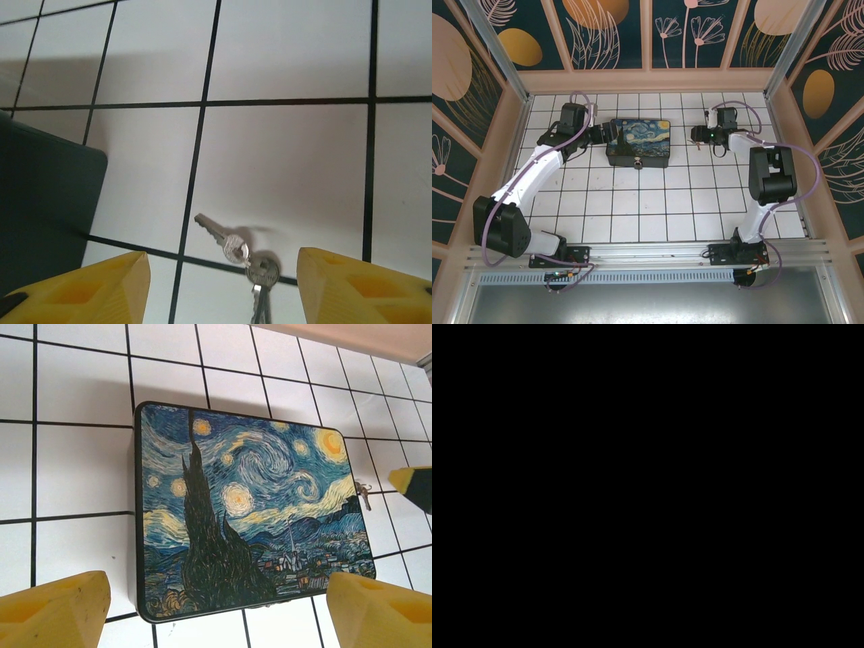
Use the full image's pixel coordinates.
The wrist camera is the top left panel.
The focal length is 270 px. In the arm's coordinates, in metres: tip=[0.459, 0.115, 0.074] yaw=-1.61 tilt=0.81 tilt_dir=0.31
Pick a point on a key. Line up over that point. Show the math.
Key: pixel (220, 235)
Spot straight below the gripper: (257, 255)
Gap right in the picture ~ -0.021 m
Gap up in the picture ~ 0.011 m
Picture right, in the arm's axes = (cos(yaw), sin(yaw)) = (cos(-1.61), sin(-1.61)) = (-0.039, -0.999)
Picture up, in the arm's axes = (-sin(yaw), cos(yaw)) = (0.999, -0.039)
Move = gap right * picture right + gap up * picture up = -0.021 * (-0.039, -0.999) + 0.011 * (0.999, -0.039) = (0.012, 0.021) m
Target = tip + move = (0.459, 0.115) + (0.012, 0.021) = (0.471, 0.136) m
Length of the move = sqrt(0.012**2 + 0.021**2) = 0.024 m
Already lined up (within 0.02 m)? 0.024 >= 0.02, so no
